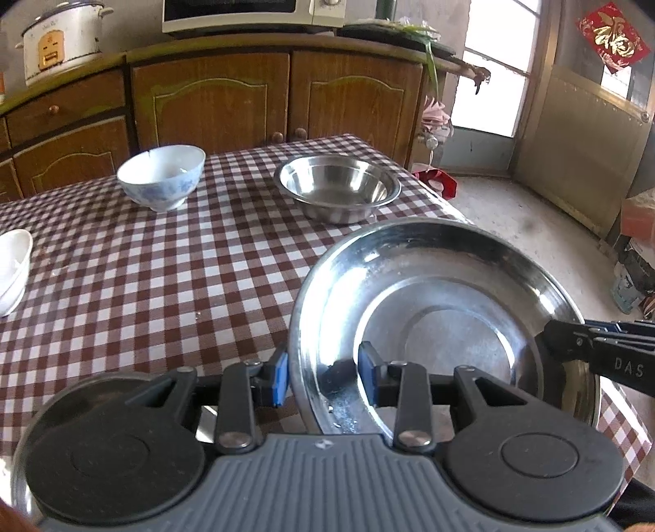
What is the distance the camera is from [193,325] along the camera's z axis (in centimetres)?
24.9

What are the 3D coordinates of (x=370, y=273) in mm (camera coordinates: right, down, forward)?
(29, -4, 200)

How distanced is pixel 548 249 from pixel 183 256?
5.233 feet

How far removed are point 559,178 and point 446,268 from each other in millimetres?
2090

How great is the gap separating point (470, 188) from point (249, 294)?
68.13 inches

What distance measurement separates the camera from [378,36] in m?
0.626

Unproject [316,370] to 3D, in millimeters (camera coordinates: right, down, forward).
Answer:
(-5, 46, 148)

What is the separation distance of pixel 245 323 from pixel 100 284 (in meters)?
0.180

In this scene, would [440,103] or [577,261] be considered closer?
[440,103]

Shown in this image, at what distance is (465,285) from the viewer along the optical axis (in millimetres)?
209

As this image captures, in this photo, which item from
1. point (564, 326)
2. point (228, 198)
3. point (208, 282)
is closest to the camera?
point (564, 326)

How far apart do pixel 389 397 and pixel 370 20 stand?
3.213 ft

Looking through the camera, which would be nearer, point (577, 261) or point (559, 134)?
point (577, 261)

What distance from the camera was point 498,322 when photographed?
0.192 meters

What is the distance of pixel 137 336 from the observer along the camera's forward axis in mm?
232

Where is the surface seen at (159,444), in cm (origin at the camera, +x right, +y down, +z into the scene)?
(-3.6, 3.6, 5.2)

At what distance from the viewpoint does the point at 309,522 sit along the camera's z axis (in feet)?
0.123

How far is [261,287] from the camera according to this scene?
0.960ft

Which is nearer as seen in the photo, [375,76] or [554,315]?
[554,315]

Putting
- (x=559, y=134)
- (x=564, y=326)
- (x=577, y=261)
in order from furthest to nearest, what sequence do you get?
(x=559, y=134), (x=577, y=261), (x=564, y=326)

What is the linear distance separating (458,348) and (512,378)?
1.75 inches

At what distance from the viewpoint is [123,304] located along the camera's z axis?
255 mm

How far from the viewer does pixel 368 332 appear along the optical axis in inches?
7.11
